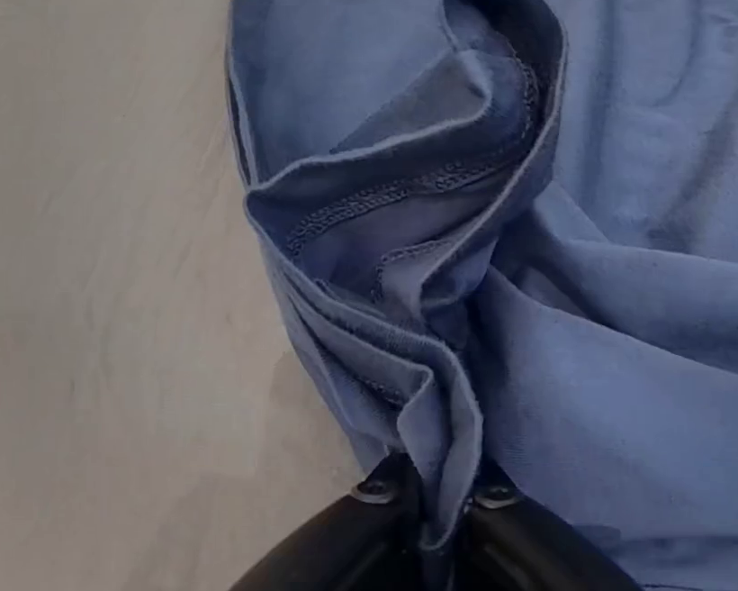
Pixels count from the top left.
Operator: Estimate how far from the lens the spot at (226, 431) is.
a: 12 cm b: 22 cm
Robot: a
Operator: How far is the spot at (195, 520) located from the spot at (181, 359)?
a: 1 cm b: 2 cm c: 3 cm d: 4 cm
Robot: d
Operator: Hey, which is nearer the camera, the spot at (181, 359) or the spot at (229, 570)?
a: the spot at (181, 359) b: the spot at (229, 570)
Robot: b
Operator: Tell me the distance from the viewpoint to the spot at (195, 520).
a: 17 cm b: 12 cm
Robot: b
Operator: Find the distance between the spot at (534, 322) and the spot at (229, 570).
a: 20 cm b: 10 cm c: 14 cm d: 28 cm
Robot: b
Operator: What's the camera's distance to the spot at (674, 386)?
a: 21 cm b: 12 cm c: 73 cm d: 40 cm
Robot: b
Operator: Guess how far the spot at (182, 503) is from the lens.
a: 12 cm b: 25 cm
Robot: a
